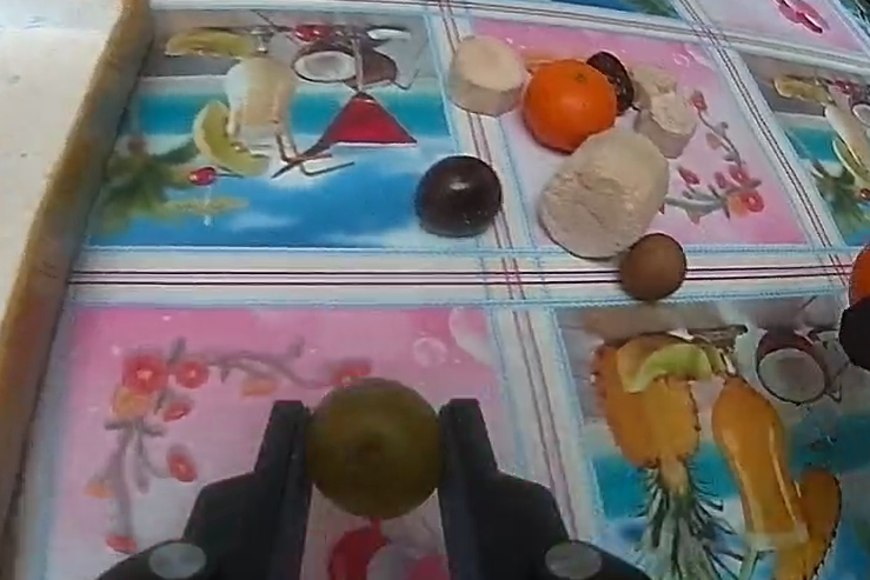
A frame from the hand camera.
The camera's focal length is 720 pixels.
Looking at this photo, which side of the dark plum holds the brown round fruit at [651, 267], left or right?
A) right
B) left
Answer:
A
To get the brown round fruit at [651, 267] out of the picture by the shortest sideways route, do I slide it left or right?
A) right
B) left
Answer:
A
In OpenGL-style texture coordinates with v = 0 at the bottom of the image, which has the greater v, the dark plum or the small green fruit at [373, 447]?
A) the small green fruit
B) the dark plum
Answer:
B
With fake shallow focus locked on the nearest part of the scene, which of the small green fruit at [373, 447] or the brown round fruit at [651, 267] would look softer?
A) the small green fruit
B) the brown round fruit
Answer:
B
